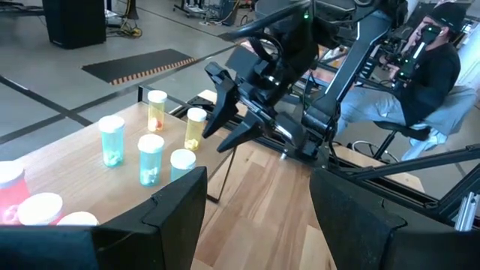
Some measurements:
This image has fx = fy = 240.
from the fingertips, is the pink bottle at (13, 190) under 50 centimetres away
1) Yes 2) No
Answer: 1) Yes
